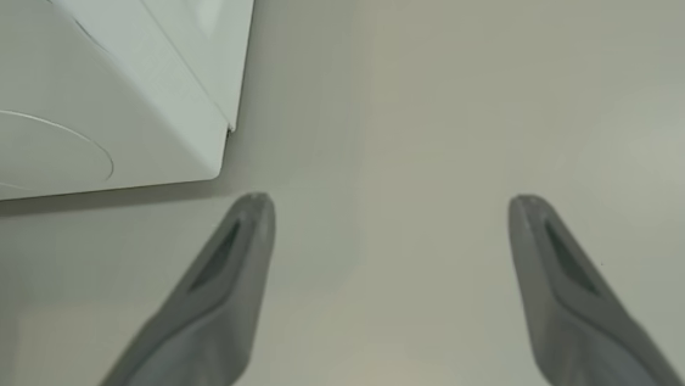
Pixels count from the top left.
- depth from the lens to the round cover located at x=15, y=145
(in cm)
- The depth is 38.2cm.
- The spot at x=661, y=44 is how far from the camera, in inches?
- It's 17.1in away.
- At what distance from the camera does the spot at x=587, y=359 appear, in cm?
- It's 7.6cm away.
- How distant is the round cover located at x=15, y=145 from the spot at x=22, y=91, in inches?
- Somewhere around 2.4in.
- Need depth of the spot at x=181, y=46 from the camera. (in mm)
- 389mm, roughly.
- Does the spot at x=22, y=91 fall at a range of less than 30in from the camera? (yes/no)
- yes
